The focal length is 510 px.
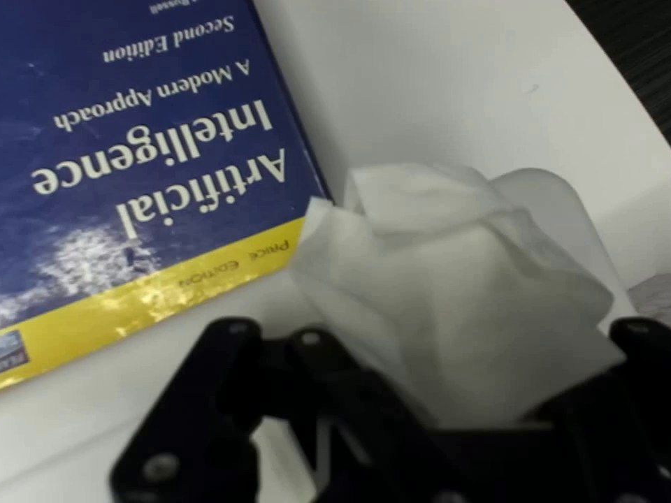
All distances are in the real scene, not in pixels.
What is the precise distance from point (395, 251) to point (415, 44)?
0.211 metres

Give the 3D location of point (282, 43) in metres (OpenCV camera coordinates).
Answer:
(-0.030, -0.118, 0.290)

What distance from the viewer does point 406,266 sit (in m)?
0.138

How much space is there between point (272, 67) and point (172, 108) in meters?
0.051

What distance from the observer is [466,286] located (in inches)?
5.25

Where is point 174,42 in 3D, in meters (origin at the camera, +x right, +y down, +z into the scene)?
(-0.074, -0.096, 0.234)

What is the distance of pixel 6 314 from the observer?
20.3cm

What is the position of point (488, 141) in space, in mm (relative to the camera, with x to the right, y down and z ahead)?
(92, -66, 313)

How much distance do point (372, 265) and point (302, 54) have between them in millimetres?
192

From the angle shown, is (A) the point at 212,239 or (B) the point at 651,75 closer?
(A) the point at 212,239

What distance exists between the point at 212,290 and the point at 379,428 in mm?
150

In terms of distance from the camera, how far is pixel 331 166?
0.947 feet

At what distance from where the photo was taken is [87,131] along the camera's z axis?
0.220 metres

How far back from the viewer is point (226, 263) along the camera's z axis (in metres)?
0.225

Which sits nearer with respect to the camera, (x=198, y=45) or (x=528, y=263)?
(x=528, y=263)

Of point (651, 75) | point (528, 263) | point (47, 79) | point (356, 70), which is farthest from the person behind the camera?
point (651, 75)

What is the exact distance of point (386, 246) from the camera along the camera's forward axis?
143 millimetres

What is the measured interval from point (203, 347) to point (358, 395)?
41 mm

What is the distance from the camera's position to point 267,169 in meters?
0.235

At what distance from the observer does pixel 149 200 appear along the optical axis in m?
0.222

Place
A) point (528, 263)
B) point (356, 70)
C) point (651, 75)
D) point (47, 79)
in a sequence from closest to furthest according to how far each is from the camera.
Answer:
1. point (528, 263)
2. point (47, 79)
3. point (356, 70)
4. point (651, 75)

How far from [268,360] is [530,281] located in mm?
70

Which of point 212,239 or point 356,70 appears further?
point 356,70
